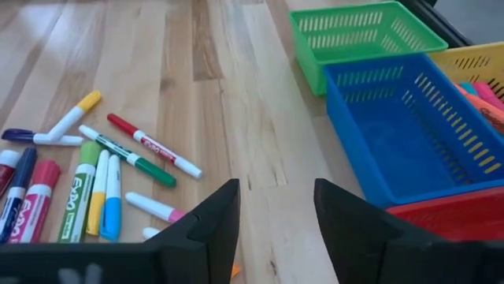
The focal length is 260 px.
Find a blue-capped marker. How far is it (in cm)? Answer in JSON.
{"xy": [20, 182], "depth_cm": 24.1}
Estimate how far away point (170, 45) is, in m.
0.380
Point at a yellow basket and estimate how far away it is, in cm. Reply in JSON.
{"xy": [471, 64], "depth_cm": 28.9}
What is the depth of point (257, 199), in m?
0.242
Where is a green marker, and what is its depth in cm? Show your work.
Location: (75, 211)
Edge pixels: (71, 190), (90, 195)
Span in the image = √((90 - 71)² + (195 - 190)²) = 20 px
Real span ≈ 1.8 cm
Depth = focal length · real span / span in the image = 260 · 1.8 / 20 = 23.4 cm
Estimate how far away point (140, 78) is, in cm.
34.0
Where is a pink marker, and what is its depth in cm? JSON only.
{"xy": [27, 231], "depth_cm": 21.0}
